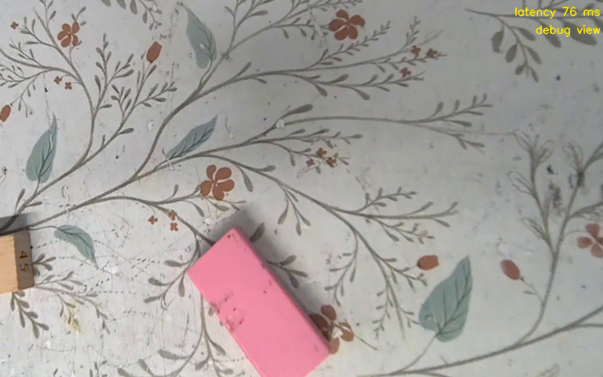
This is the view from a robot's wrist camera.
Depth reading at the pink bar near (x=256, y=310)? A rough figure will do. The pink bar near (x=256, y=310) sits about 20 centimeters away.
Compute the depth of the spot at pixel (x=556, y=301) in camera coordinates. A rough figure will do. About 22 centimeters from the camera.
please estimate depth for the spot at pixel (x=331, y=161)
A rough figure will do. Its depth is about 22 centimeters.
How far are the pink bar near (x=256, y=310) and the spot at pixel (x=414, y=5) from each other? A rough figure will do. About 14 centimeters apart.
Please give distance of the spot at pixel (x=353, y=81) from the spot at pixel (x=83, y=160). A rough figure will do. That's roughly 13 centimeters.
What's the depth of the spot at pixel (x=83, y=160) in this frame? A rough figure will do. Maybe 22 centimeters.
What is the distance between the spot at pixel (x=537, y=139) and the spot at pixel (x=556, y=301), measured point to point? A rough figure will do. They're about 6 centimeters apart.
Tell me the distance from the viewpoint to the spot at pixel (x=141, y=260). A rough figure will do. Looks like 22 centimeters.
